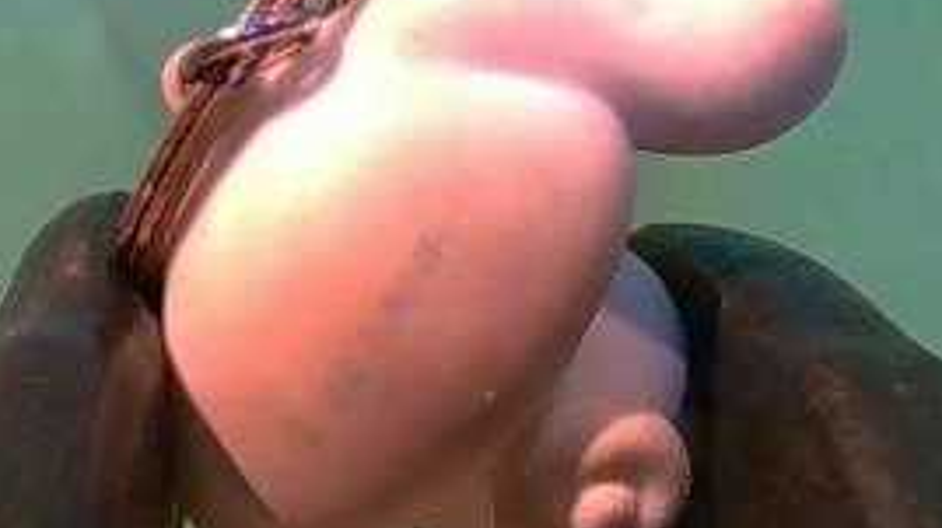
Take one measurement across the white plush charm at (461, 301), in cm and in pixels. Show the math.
Real size ≈ 3.0 cm
Opposite edges: (198, 207), (679, 379)
Size in pixels = √((679 - 198)² + (379 - 207)²) = 511 px
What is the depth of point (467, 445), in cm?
7.7
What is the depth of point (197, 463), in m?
0.085
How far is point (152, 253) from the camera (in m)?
0.084
